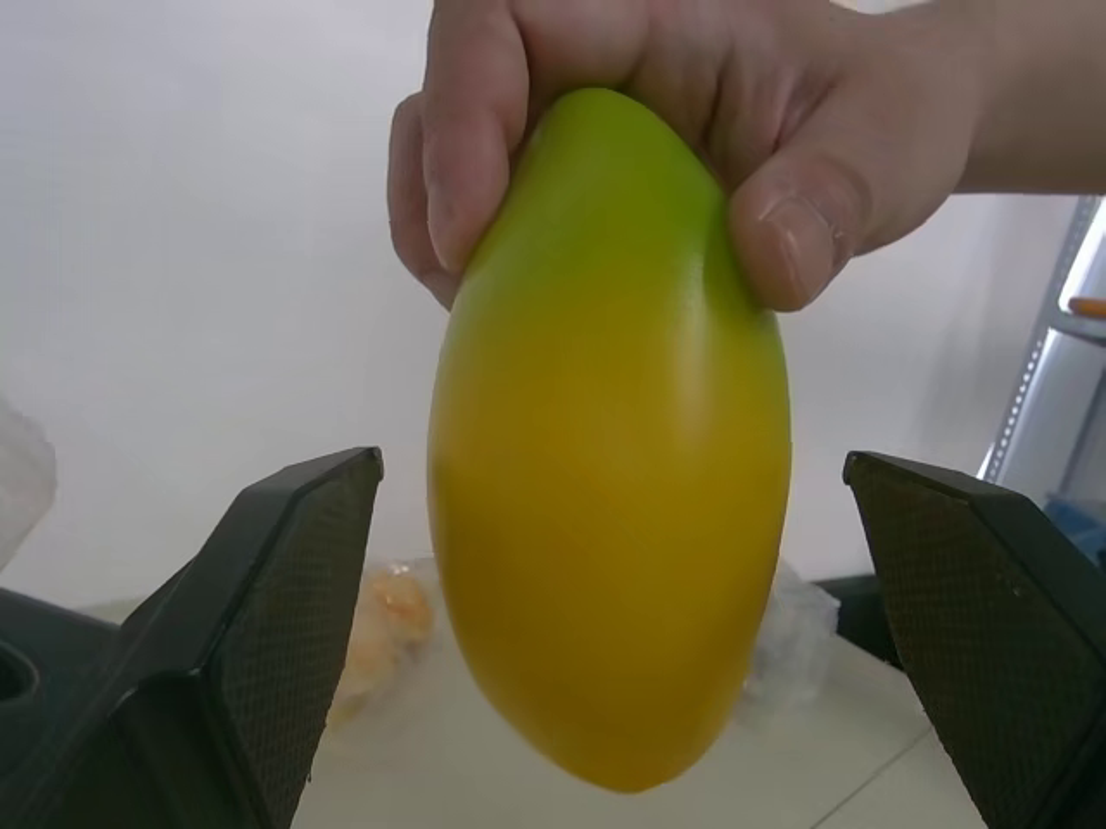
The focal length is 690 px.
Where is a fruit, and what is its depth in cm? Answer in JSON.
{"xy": [607, 465], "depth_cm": 8.8}
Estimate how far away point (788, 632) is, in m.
0.600
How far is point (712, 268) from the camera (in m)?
0.099
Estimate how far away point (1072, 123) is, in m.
0.163
